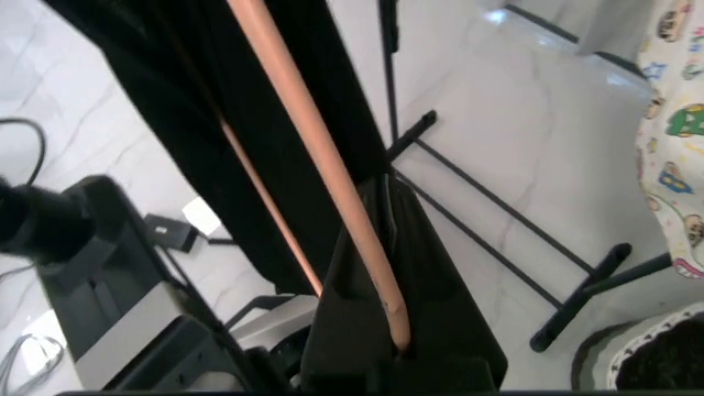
Seen from the camera, pixel (248, 277) lies at a depth of 46.7 inches.
From where the picture was taken, pixel (223, 271) is about 47.7 inches away.
Along the camera's viewing axis, pixel (415, 47) is 58.2 inches out.
